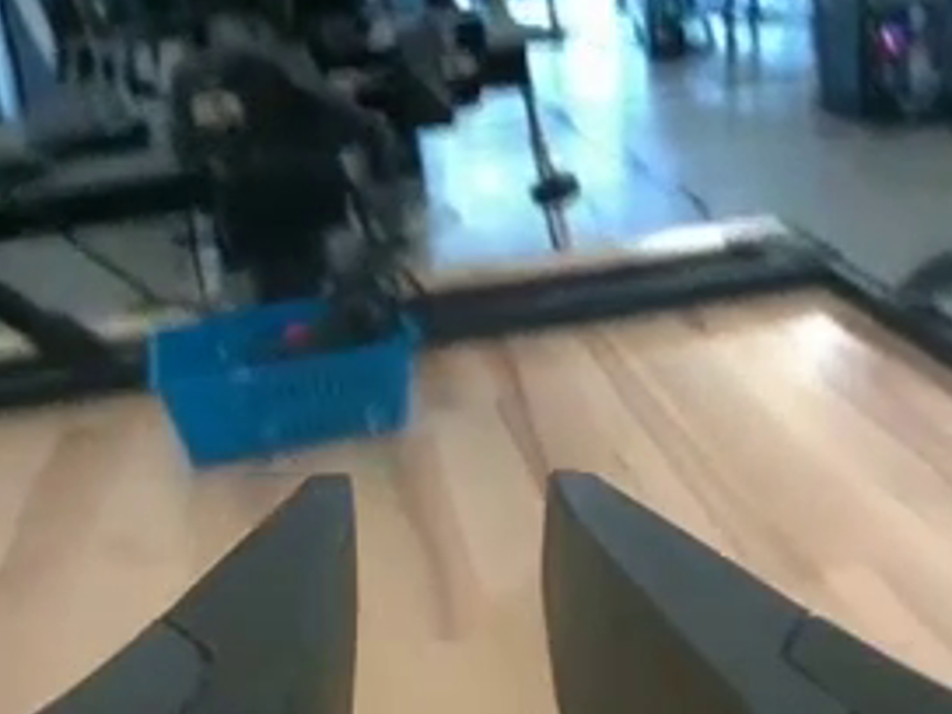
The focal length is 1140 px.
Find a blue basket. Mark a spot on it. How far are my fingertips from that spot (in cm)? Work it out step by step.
Where the fingertips would meet: pixel (458, 520), depth ≈ 10.9 cm
Blue basket: pixel (253, 404), depth ≈ 63.9 cm
Forward = object depth - fingertip depth = 63.9 - 10.9 = 53.0 cm
Right of the fingertips ≈ -6.4 cm
Down from the fingertips ≈ 2.5 cm
Total distance = sqrt(forward^2 + right^2 + down^2) = sqrt(53.0^2 + (-6.4)^2 + 2.5^2) = 53.4 cm
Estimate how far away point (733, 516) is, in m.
0.524
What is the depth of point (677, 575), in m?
0.082
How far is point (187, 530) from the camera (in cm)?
58.2
